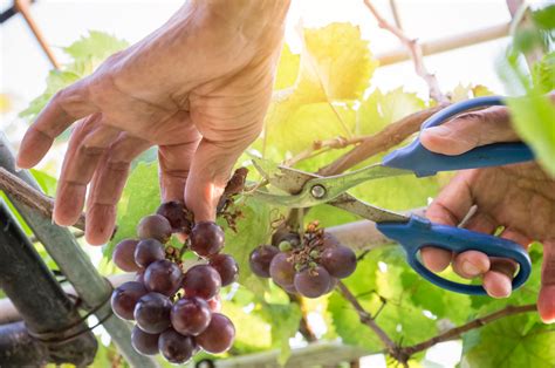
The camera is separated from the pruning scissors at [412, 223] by 27in.
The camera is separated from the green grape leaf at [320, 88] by 34in.
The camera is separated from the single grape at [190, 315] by 23in.
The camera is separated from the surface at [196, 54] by 22in.
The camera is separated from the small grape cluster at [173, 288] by 23in.
